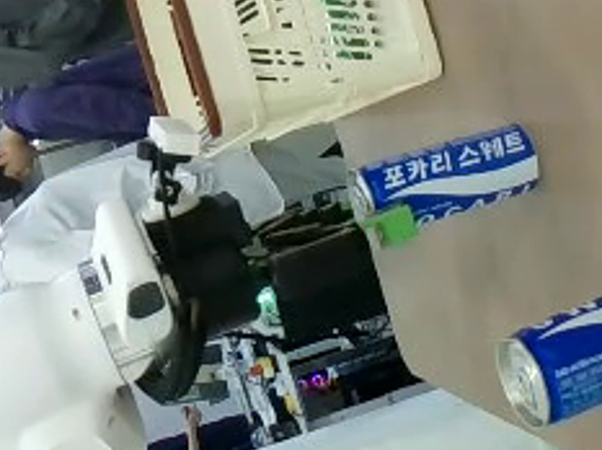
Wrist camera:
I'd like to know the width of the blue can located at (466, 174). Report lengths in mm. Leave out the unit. 48
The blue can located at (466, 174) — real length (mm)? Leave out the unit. 135
